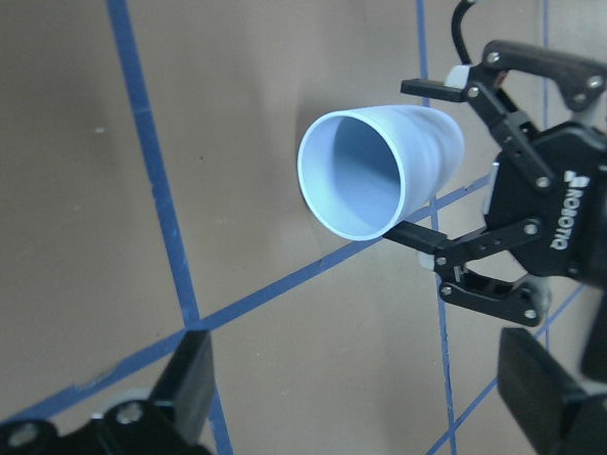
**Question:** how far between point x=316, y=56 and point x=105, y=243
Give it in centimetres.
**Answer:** 17.2

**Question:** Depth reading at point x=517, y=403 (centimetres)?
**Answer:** 12.1

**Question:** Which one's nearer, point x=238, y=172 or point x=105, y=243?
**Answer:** point x=105, y=243

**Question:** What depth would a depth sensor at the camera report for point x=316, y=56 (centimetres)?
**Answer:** 30.1

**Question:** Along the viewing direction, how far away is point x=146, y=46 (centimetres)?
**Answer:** 23.0

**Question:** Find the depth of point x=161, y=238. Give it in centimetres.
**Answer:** 24.4

